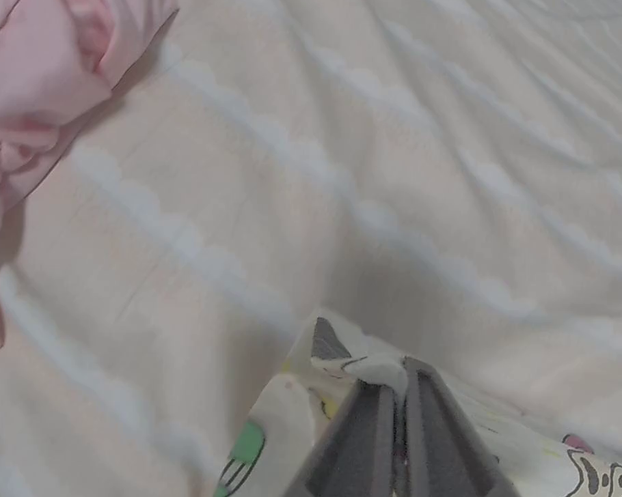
depth at point (x=520, y=203): 213 millimetres
range to point (x=294, y=14): 216 millimetres
point (x=520, y=203) distance from point (x=343, y=109): 137 millimetres
true distance point (x=294, y=14) to point (x=198, y=187): 141 millimetres
viewer distance to point (x=343, y=109): 205 millimetres
viewer distance to point (x=537, y=402): 176 millimetres
3D distance between point (x=375, y=159) and point (x=458, y=222): 64 millimetres
